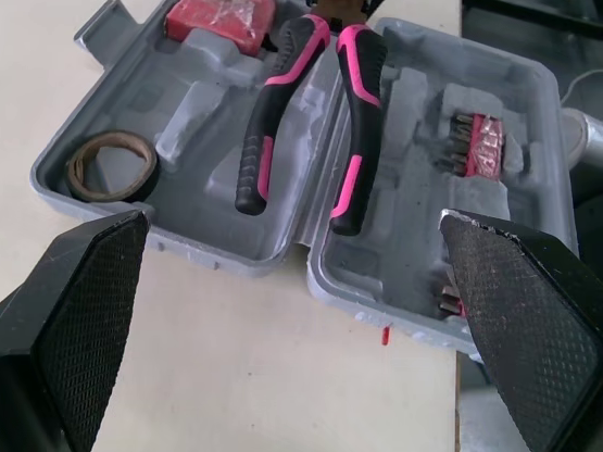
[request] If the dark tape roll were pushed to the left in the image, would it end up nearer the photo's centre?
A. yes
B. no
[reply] B
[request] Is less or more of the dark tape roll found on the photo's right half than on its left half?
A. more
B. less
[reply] B
